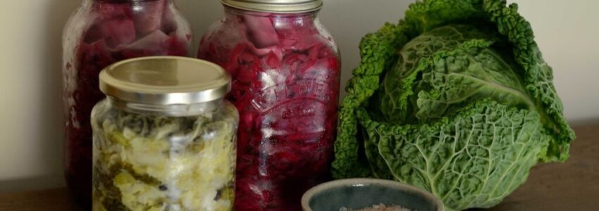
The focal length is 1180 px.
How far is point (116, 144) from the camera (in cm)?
75.8
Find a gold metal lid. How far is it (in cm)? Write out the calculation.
Location: (165, 80)
Edges: (100, 80), (230, 81)
Size in the image = √((230 − 100)² + (81 − 80)²) = 130 px
Physical size ≈ 8.3 cm
Depth = focal length × physical size ÷ size in the image = 1180 × 8.3 ÷ 130 = 75.3 cm
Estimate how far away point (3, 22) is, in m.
0.883
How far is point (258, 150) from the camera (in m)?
0.860
